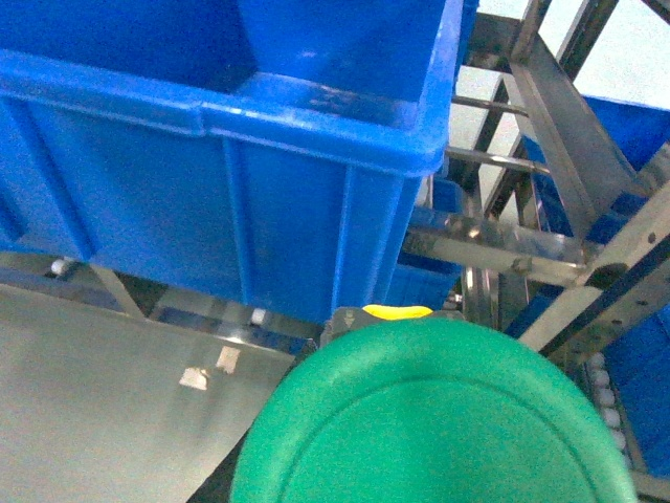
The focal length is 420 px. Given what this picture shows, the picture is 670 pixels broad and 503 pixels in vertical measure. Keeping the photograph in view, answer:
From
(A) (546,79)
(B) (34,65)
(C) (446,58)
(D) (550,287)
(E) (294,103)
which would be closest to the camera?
(B) (34,65)

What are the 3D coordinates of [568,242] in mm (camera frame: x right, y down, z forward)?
(241, -17, 444)

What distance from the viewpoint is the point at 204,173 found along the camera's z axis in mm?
233

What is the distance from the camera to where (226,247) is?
0.911 feet

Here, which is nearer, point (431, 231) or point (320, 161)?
point (320, 161)

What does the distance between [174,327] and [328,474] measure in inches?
30.74

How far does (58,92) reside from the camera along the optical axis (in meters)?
0.20

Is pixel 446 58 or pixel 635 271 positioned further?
pixel 635 271

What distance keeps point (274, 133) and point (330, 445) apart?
15.7 centimetres

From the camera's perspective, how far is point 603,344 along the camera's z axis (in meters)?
0.58

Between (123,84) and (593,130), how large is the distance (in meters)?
0.57

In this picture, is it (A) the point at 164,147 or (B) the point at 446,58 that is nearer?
(A) the point at 164,147

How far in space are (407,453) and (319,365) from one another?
0.02 meters

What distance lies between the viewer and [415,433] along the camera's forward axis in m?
0.08

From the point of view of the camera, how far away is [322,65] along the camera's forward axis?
2.108 feet

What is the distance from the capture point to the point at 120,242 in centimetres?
30.6

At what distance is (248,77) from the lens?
0.65 meters

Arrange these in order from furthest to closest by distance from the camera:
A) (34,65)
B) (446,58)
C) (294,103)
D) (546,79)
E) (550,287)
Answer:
(546,79) > (294,103) > (550,287) > (446,58) > (34,65)

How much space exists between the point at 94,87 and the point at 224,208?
0.09 meters

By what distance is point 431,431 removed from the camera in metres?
0.08

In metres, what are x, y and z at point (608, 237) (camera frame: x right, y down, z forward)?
(0.260, -0.021, 0.406)

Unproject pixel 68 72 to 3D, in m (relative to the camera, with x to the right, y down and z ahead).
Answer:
(-0.135, -0.092, 0.207)

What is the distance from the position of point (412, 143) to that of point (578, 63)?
2.984 ft
